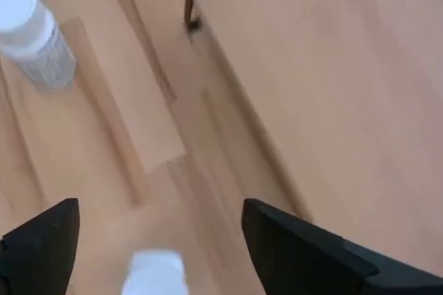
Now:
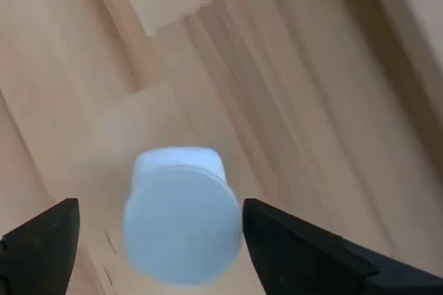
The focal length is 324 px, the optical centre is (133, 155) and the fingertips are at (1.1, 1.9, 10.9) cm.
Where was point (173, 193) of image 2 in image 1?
[152, 278]
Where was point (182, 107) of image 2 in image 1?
[164, 221]
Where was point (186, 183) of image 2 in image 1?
[160, 273]
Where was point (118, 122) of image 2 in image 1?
[121, 228]
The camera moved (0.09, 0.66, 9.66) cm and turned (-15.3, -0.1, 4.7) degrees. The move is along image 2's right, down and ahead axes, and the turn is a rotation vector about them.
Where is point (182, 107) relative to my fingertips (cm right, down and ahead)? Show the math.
In image 1: (164, 221)
Lens distortion: small
With the camera's turn undone = (164, 221) rotated by (15.3, 0.1, -4.7) degrees = (166, 131)
Shift in y = 131 − 107 = 24 px
Pixels from centre = 131 − 155 = -24 px
Depth = (focal length × move down − pixels from centre × move ahead) / shift = (324 × 0.66 − (-24) × 9.66) / 24 = (213.84 − (-231.84)) / 24 = 445.68 / 24 = 18.6 cm
Right of the camera = (x − centre x) × depth / focal length = (182 − 133) × 18.6 / 324 = 2.8 cm
Down from the camera = (y − centre y) × depth / focal length = (107 − 155) × 18.6 / 324 = -2.8 cm
From the fingertips = (right, down, depth) − fingertips = (2.8, -2.8, 18.6) − (1.1, 1.9, 10.9) = (1.7, -4.7, 7.7) cm
If I closed now, would that point be between the fingertips? no
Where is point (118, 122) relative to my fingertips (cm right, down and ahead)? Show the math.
In image 1: (121, 228)
Lens distortion: small
With the camera's turn undone = (121, 228) rotated by (15.3, 0.1, -4.7) degrees = (124, 141)
Shift in y = 141 − 122 = 19 px
Pixels from centre = 141 − 155 = -14 px
Depth = (focal length × move down − pixels from centre × move ahead) / shift = (324 × 0.66 − (-14) × 9.66) / 19 = (213.84 − (-135.24)) / 19 = 349.08 / 19 = 18.4 cm
Right of the camera = (x − centre x) × depth / focal length = (118 − 133) × 18.4 / 324 = -0.9 cm
Down from the camera = (y − centre y) × depth / focal length = (122 − 155) × 18.4 / 324 = -1.9 cm
From the fingertips = (right, down, depth) − fingertips = (-0.9, -1.9, 18.4) − (1.1, 1.9, 10.9) = (-2.0, -3.8, 7.5) cm
If I closed now, would that point be between the fingertips? no
